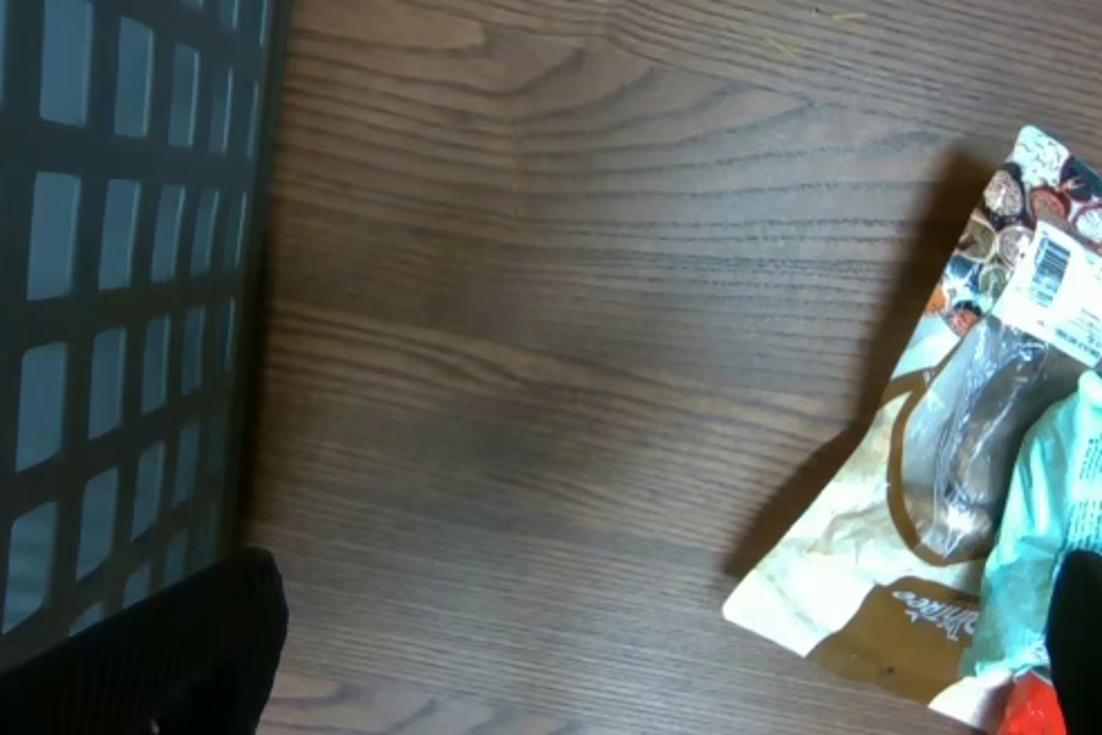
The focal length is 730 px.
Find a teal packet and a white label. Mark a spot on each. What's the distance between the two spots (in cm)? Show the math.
Teal packet: at (1094, 444), depth ≈ 26.3 cm
White label: at (1065, 296), depth ≈ 26.9 cm
Difference in the image plane ≈ 5.5 cm
Depth difference = 26.9 - 26.3 = 0.6 cm
Straight-line distance = √(difference in the image plane² + depth difference²) = √(5.5² + 0.6²) = 5.5 cm
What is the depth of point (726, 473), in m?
0.313
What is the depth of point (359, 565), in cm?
31.2
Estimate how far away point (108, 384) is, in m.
0.191
